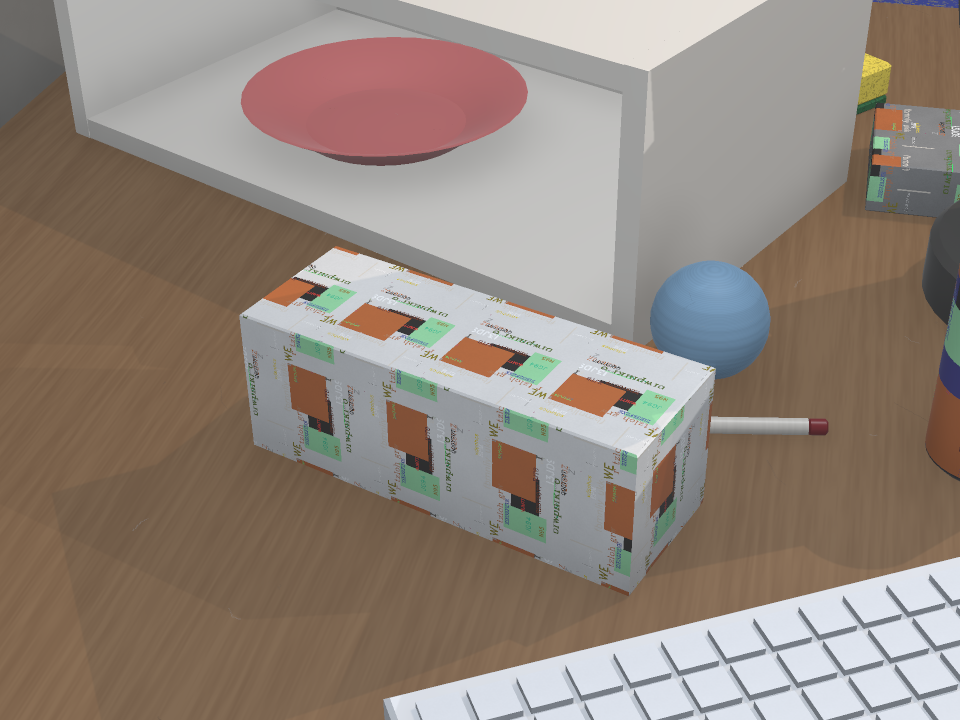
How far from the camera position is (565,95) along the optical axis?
38.38 inches

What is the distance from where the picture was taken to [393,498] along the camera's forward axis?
2.153 ft

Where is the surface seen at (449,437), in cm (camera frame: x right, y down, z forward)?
(-1.2, 3.2, 61.8)

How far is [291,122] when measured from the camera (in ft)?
3.039

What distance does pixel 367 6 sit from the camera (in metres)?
0.755

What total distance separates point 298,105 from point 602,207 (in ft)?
0.717

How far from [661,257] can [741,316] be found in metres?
0.060

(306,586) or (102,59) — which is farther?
(102,59)

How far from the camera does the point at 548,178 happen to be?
0.880 m

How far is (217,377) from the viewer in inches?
29.03

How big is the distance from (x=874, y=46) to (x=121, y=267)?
55.9 cm

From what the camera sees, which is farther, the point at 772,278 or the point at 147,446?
the point at 772,278

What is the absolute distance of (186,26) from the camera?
0.991 m

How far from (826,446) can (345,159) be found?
0.345 metres

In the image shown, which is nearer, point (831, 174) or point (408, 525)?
point (408, 525)

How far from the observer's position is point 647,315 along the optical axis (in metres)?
0.748

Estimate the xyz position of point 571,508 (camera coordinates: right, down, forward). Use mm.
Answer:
(36, 59, 600)
